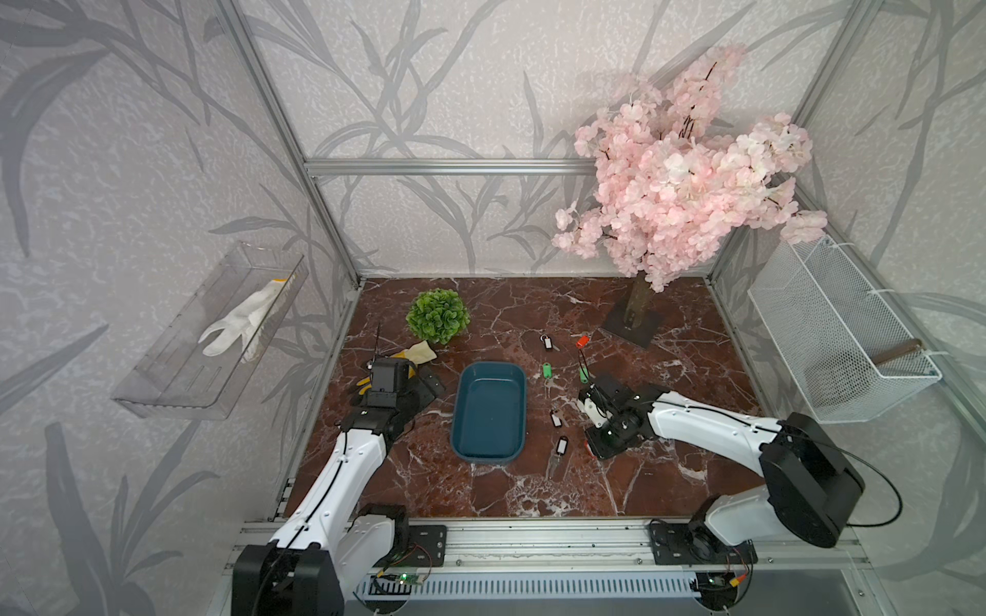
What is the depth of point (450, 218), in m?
1.11
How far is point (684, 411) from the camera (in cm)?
57.0
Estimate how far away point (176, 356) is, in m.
0.63
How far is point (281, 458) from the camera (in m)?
0.90
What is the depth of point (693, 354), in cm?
104.8
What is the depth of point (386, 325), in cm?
111.6
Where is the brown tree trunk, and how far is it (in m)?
(633, 316), 1.054 m
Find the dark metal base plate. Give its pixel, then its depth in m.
(644, 334), 1.084 m
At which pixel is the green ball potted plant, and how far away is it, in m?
(439, 315), 0.958 m
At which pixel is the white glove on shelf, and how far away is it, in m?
(248, 322), 0.646 m
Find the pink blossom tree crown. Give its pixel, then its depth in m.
(661, 211), 0.670 m
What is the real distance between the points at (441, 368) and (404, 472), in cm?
27.3
